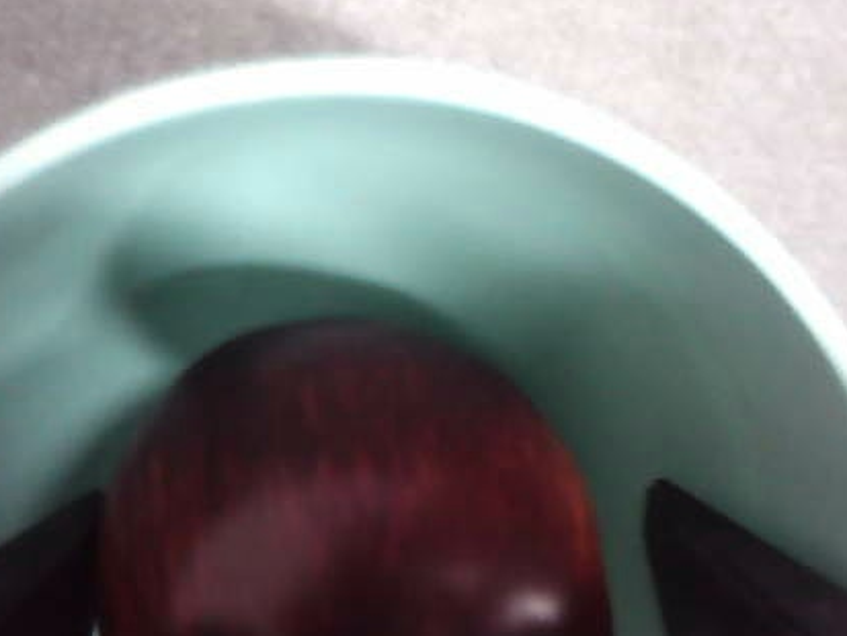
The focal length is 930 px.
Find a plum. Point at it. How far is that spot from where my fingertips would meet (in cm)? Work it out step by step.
Where the fingertips would meet: at (389, 512), depth ≈ 12.3 cm
Plum: at (357, 557), depth ≈ 8.7 cm
Ahead = object depth − fingertip depth = 8.7 − 12.3 = -3.6 cm
Right of the fingertips ≈ -0.3 cm
Down from the fingertips ≈ -0.4 cm
Straight-line distance = √(ahead² + right² + down²) = √((-3.6)² + (-0.3)² + (-0.4)²) = 3.6 cm
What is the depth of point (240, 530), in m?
0.090
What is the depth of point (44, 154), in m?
0.090
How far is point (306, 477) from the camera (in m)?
0.091
